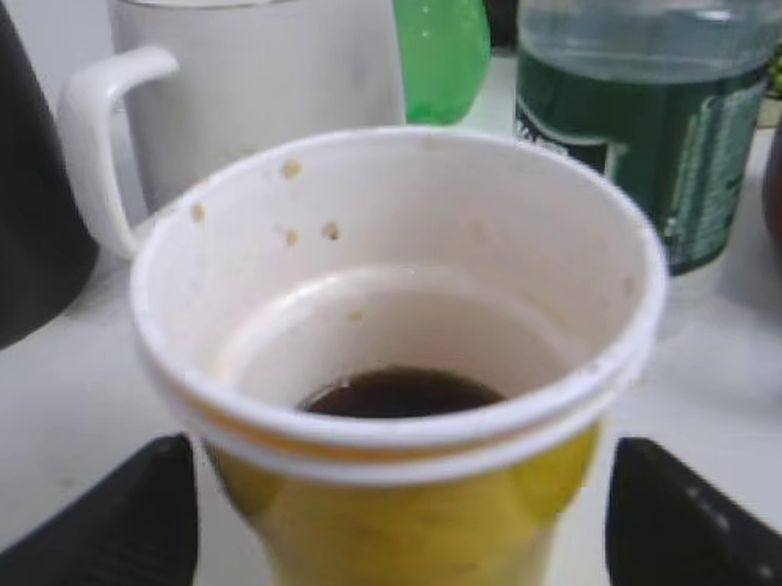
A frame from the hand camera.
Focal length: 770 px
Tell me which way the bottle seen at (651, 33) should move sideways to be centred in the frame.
Left
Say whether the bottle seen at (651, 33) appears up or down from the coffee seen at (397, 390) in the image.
Up
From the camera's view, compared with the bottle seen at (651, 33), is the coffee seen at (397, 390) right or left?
Left
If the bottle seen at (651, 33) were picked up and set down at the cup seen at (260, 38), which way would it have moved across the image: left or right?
Left
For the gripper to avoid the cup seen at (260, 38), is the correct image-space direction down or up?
Down
